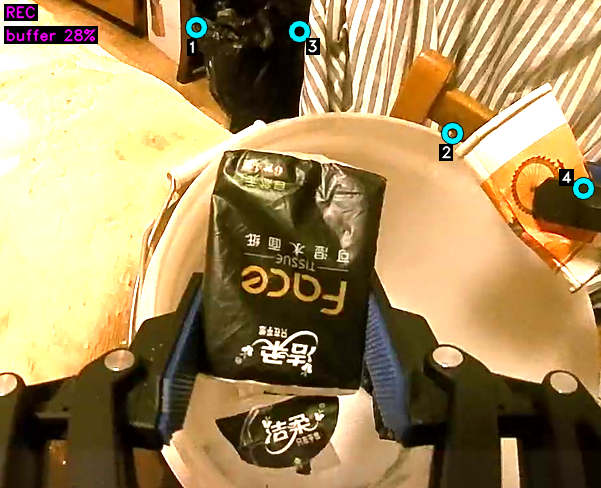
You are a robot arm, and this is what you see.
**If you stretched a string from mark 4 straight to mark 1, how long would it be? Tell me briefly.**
The Euclidean distance from mark 4 to mark 1 measures 94.7 centimetres.

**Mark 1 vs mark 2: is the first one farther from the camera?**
Yes

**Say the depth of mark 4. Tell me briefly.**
In this image, the depth of mark 4 is roughly 12.9 centimetres.

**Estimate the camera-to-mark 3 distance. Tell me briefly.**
Mark 3 appears at a camera distance of 67.0 centimetres.

